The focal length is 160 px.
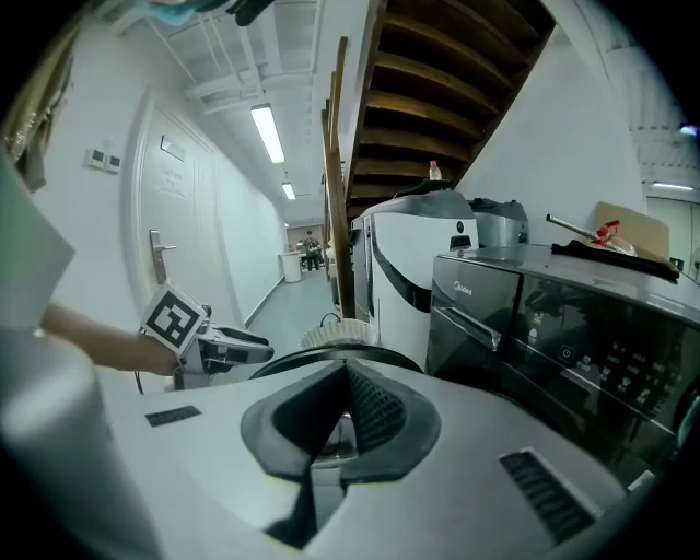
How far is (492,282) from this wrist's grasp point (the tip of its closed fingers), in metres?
0.244

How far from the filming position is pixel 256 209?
8.818ft

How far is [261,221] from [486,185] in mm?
3500

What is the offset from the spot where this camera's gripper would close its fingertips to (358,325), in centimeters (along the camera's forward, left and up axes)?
(90.3, -7.1, -25.5)

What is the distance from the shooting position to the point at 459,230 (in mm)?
615

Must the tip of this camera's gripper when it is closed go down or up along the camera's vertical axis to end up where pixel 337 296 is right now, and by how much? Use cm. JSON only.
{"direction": "down", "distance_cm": 20.4}

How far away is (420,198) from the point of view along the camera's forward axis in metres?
0.608

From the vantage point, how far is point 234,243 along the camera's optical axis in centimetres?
183.3

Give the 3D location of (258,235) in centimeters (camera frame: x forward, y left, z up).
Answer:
(272.8, 161.2, 73.5)

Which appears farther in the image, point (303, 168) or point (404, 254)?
point (303, 168)

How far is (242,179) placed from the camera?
2.067m

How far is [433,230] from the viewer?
597 millimetres

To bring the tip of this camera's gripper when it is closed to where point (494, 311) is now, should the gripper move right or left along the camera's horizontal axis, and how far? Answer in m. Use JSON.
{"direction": "right", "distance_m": 0.227}

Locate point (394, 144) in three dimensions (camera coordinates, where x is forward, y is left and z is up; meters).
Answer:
(1.063, -0.360, 1.025)

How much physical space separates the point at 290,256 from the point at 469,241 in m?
3.744

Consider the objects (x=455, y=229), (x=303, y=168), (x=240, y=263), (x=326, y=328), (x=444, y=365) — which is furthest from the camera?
(x=303, y=168)

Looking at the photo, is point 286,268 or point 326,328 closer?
point 326,328

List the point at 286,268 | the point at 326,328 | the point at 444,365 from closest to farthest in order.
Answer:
the point at 444,365
the point at 326,328
the point at 286,268

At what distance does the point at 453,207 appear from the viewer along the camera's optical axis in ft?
1.981

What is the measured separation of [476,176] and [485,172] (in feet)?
0.349

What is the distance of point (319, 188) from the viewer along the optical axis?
12.635 ft

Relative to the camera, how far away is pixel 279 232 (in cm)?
395.1

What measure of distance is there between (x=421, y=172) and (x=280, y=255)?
3.591 meters

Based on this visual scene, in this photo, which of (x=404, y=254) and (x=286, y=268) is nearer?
(x=404, y=254)

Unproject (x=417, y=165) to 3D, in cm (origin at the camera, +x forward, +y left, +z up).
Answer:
(135.5, -66.9, 107.2)

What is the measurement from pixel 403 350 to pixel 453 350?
1.531 ft

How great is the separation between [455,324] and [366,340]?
2.455 ft
